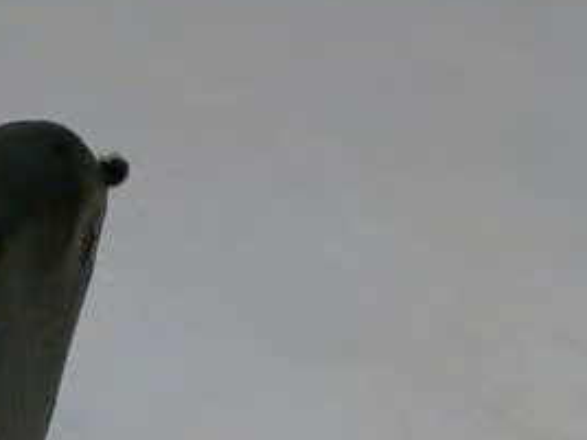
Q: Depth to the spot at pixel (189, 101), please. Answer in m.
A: 0.616 meters
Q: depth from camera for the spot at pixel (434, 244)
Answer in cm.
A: 47.2 centimeters
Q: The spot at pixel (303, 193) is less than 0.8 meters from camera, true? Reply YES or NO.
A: YES
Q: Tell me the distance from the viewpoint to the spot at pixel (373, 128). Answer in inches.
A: 23.0 inches
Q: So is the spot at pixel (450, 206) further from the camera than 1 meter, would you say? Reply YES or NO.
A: NO
